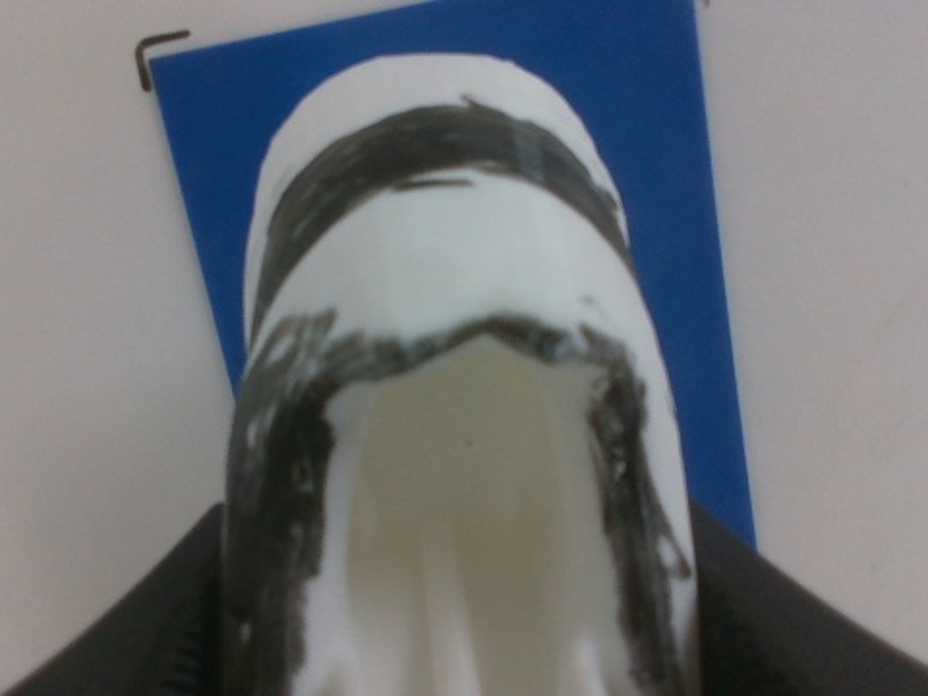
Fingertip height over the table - 2.7 inches
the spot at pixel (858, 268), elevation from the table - 0.0 inches
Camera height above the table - 7.1 inches
